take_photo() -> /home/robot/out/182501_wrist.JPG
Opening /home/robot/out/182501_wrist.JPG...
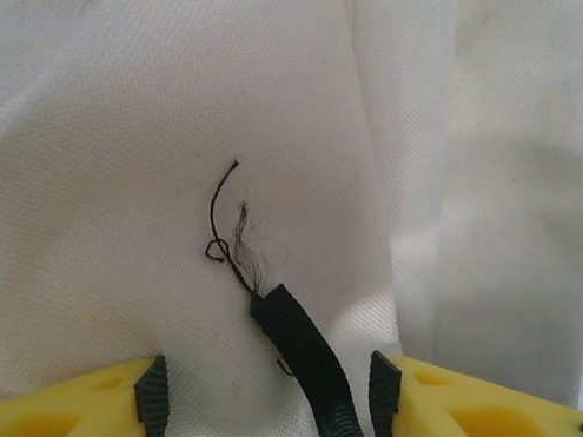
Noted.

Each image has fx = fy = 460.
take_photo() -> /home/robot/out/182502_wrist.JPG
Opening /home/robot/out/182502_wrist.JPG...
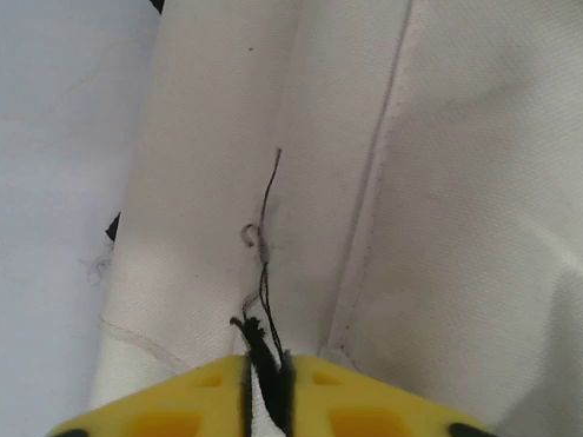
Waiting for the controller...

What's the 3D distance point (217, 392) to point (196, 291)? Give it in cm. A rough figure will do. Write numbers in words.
Seven centimetres.
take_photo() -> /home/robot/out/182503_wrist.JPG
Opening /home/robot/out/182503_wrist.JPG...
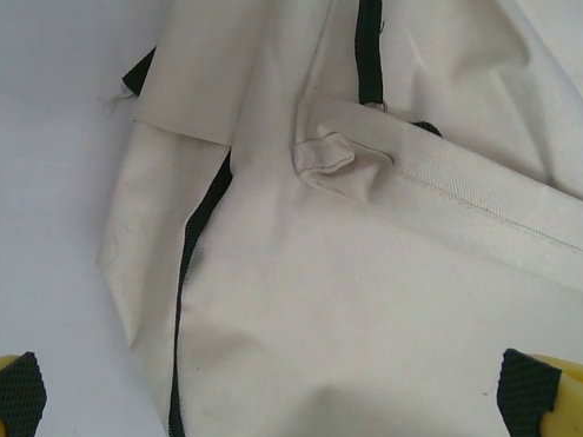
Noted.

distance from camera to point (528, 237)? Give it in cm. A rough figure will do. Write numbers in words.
Twenty-one centimetres.
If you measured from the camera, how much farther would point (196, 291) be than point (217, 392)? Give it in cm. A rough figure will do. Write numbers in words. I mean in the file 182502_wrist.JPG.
Seven centimetres.
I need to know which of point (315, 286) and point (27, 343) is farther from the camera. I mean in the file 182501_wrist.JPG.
Point (315, 286).
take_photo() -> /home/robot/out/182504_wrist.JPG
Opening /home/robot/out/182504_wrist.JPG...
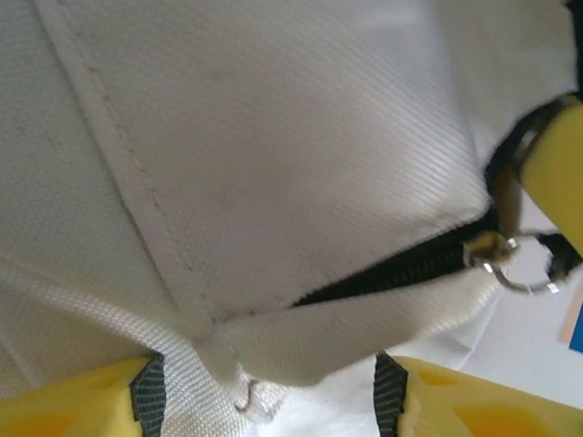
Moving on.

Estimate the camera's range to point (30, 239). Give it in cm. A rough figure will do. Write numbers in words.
Seven centimetres.
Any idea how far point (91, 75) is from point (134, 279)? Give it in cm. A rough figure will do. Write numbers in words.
Four centimetres.
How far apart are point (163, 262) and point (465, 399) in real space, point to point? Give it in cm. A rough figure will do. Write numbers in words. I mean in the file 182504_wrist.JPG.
Six centimetres.
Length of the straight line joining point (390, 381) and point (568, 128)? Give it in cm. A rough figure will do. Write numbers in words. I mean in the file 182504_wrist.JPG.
Five centimetres.
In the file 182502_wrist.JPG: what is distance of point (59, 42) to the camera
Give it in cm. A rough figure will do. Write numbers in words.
Eighteen centimetres.
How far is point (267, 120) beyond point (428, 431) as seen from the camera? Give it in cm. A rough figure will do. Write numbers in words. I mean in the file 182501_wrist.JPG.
Two centimetres.
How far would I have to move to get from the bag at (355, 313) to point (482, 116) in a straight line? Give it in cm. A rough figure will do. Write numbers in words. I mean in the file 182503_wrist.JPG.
Eleven centimetres.
